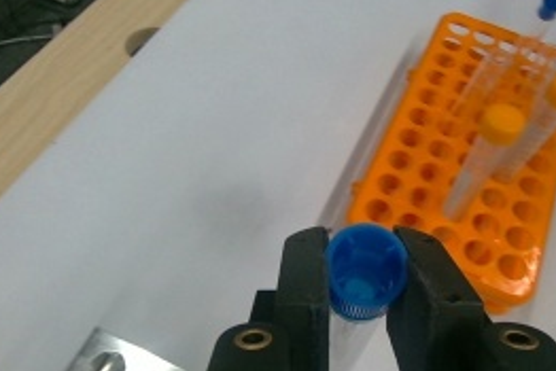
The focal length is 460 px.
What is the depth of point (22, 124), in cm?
39.1
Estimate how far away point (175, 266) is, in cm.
32.0
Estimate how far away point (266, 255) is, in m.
0.33
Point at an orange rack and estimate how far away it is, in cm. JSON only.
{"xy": [495, 240], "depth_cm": 29.3}
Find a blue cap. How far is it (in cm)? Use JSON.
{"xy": [363, 251], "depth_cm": 9.2}
